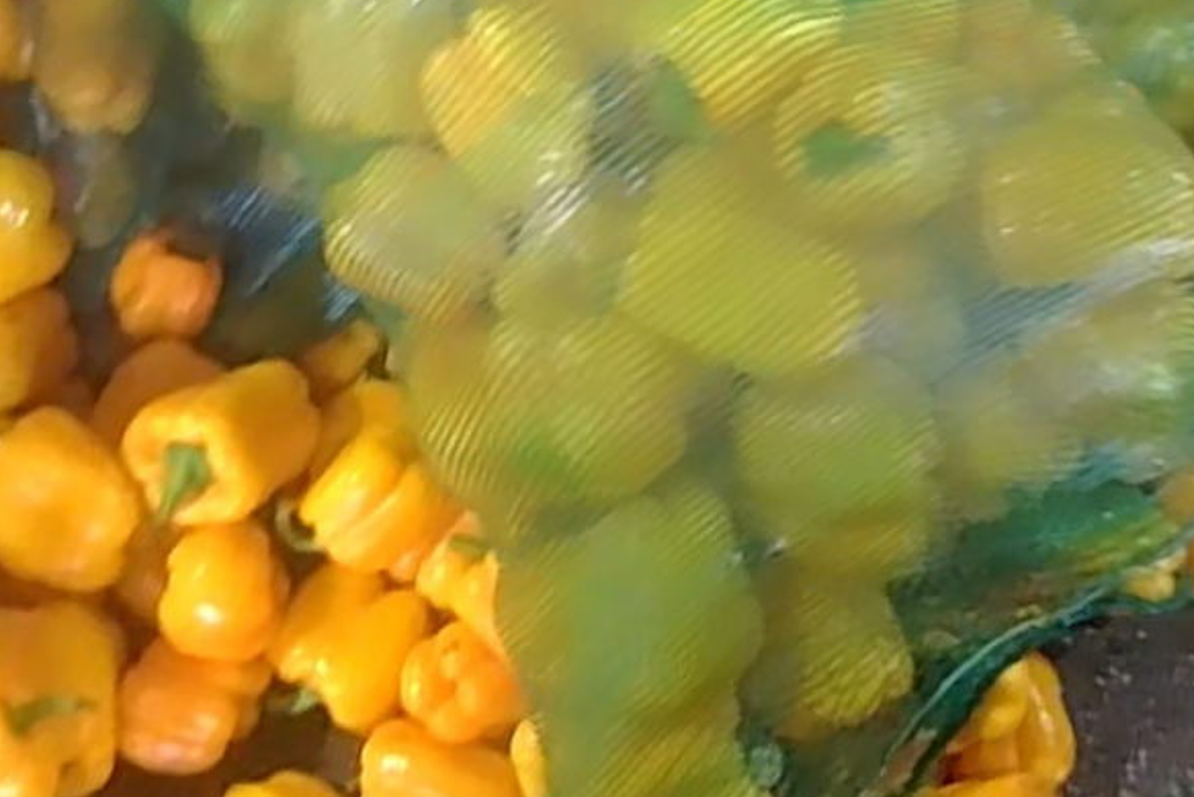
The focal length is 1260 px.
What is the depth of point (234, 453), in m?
0.73
